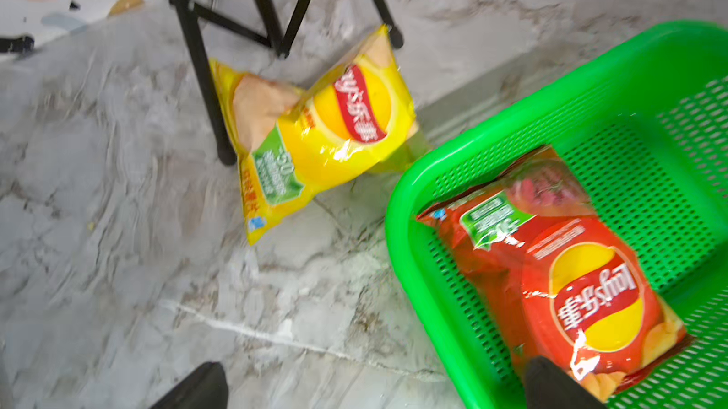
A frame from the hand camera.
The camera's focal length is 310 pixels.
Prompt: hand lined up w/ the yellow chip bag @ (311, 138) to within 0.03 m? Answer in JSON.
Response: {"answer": false}

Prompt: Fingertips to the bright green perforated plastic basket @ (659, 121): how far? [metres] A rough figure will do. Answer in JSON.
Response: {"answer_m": 0.42}

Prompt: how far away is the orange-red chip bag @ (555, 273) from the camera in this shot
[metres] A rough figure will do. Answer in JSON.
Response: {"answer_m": 0.24}

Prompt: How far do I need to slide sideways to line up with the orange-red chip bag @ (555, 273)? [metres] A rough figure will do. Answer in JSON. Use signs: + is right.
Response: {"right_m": 0.14}

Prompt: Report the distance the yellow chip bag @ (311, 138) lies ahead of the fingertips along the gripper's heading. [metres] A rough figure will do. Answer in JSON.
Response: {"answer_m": 0.19}

